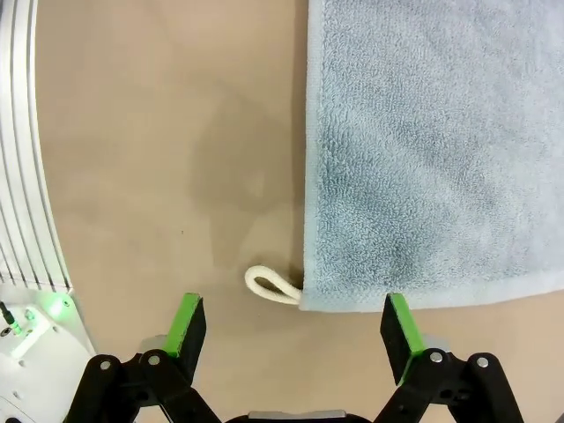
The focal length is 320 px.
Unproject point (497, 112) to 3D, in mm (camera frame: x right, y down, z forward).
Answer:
(108, -54, 131)

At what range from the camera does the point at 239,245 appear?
15.9 cm

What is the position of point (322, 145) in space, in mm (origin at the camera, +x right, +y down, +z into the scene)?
(17, -32, 139)

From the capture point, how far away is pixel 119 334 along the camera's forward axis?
0.185 m

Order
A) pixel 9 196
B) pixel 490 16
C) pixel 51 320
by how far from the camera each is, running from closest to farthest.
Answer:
pixel 490 16
pixel 9 196
pixel 51 320

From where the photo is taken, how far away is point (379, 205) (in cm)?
15.0

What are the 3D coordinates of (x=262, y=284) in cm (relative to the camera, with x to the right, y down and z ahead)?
(-1.2, 3.5, 16.8)

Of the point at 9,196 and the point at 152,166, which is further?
the point at 9,196

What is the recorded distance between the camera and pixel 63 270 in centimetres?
32.7

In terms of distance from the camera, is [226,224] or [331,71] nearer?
[331,71]

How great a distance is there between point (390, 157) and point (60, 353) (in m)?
0.448

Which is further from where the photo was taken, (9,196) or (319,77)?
(9,196)

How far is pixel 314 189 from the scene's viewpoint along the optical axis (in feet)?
0.483

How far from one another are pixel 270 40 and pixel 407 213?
10.4 centimetres

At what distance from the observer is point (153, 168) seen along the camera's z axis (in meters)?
0.143

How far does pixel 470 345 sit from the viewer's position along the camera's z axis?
0.190 meters

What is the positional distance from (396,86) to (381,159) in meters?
0.035

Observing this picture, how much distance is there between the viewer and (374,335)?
18.3 cm

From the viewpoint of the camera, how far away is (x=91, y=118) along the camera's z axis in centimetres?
13.3

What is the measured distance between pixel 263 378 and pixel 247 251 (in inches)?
3.92

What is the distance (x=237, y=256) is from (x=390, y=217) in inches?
3.14

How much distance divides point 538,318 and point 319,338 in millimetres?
181

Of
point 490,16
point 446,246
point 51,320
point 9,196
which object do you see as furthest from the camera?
point 51,320
